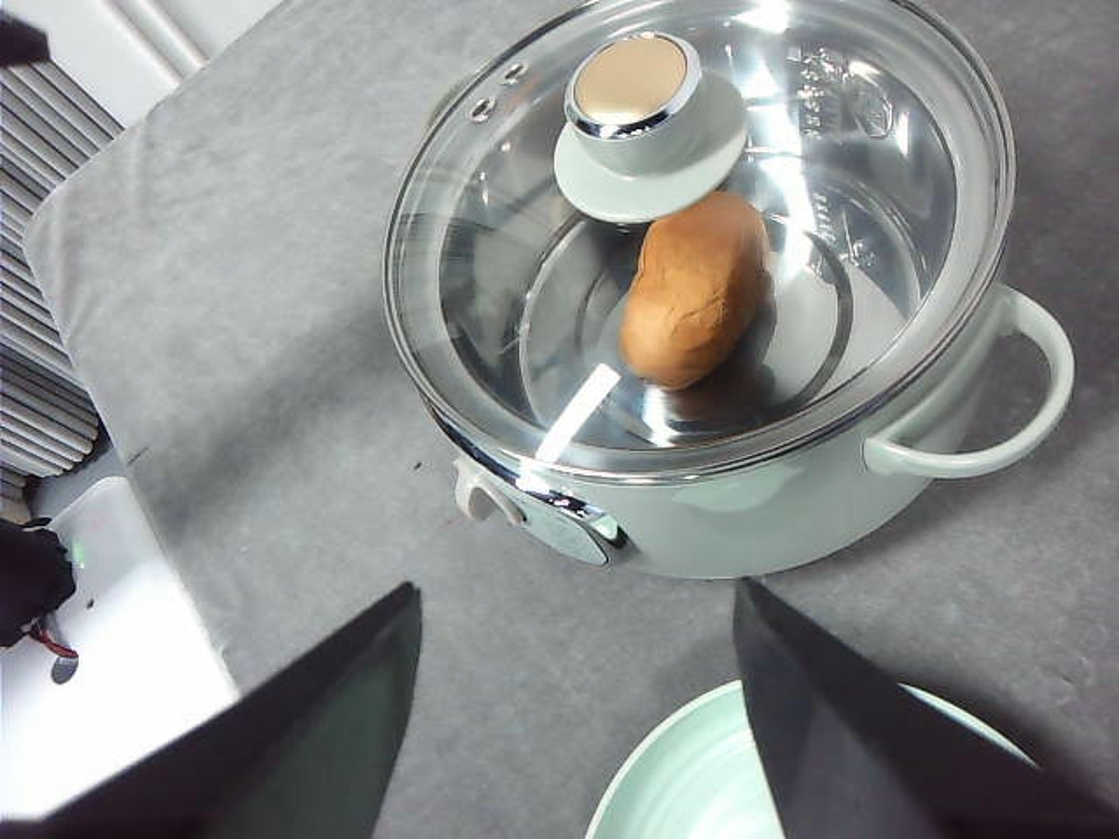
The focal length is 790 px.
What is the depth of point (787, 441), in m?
0.25
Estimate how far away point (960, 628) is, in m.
0.33
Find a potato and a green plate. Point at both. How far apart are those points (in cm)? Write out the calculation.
Potato: pixel (696, 287), depth: about 32.6 cm
Green plate: pixel (693, 778), depth: about 33.3 cm
Difference across the image: about 20.5 cm
Depth difference = 33.3 - 32.6 = 0.7 cm
Straight-line distance = sqrt(difference across the image^2 + depth difference^2) = sqrt(20.5^2 + 0.7^2) = 20.5 cm
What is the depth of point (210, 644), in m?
0.45
